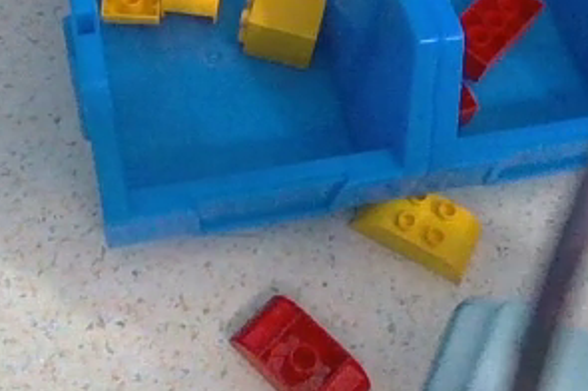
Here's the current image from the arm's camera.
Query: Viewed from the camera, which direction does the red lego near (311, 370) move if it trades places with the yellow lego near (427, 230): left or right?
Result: right
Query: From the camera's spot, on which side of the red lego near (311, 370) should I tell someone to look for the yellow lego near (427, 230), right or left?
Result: right
